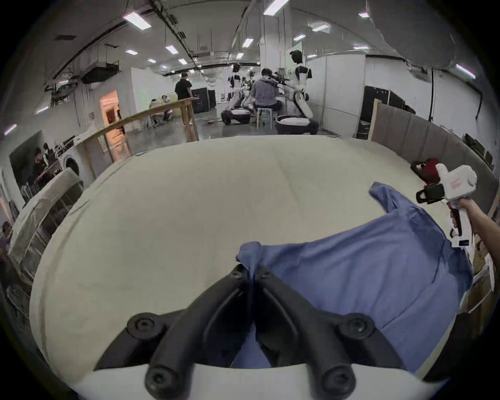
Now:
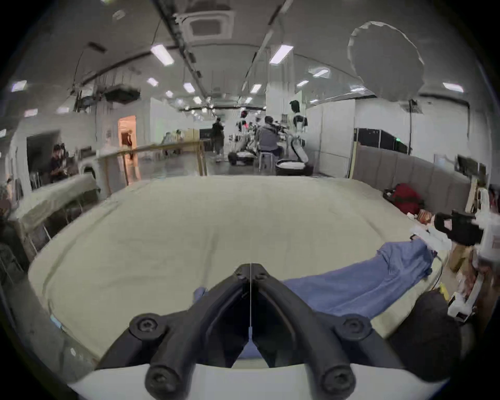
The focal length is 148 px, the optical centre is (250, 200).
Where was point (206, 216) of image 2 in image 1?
[185, 220]
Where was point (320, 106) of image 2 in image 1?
[323, 59]
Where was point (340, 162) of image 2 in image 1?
[347, 120]
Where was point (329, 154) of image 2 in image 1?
[334, 110]
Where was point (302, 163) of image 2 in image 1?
[306, 119]
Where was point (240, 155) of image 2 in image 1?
[235, 112]
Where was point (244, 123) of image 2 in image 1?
[237, 77]
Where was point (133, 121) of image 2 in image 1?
[116, 96]
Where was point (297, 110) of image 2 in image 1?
[299, 61]
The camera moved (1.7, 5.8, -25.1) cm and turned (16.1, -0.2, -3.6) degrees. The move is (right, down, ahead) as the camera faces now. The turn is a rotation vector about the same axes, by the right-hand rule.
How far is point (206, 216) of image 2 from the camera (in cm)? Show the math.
Match in image 1: (185, 220)
Lens distortion: small
With the camera's turn undone = (185, 220) rotated by (-16.1, 0.2, 3.6) degrees = (178, 261)
Disparity in y = 261 - 216 = 45 px
Pixels from centre = 261 - 200 = 61 px
Depth = (focal length × move down - pixels from centre × move ahead) / disparity = (148 × 5.8 - 61 × (-25.1)) / 45 = (858.4 - (-1531.1)) / 45 = 2389.5 / 45 = 53.1 cm
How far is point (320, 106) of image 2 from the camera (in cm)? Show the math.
Match in image 1: (323, 59)
Lens distortion: too large to triangulate
Estimated depth ≈ 290.8 cm
